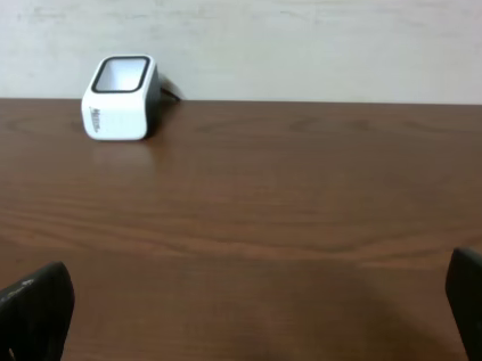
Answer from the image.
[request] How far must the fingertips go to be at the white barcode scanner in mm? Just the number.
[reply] 433
